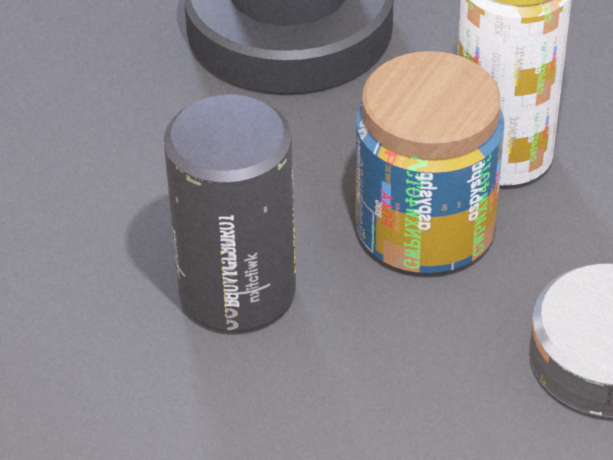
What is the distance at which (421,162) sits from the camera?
0.936m

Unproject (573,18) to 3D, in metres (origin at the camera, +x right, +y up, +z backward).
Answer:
(0.176, 0.139, -1.158)

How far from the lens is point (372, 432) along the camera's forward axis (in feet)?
3.022

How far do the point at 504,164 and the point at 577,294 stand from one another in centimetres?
11.9

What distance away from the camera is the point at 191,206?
0.905 m

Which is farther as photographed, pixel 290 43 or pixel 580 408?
pixel 290 43

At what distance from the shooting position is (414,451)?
2.992 feet

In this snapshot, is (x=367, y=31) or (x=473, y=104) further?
(x=367, y=31)

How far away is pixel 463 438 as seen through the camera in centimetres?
91.7

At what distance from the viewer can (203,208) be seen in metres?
0.901

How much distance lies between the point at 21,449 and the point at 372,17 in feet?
1.199

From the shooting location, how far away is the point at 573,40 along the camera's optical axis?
1142mm

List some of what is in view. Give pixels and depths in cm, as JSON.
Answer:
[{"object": "can", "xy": [232, 211], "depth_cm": 90.0}]

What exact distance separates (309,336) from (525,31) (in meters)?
0.204

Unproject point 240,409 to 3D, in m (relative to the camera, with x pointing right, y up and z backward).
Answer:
(-0.035, -0.095, -0.933)

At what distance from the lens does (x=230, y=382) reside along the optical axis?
3.105 ft

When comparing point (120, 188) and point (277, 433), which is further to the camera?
point (120, 188)

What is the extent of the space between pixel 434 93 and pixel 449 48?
0.194 meters
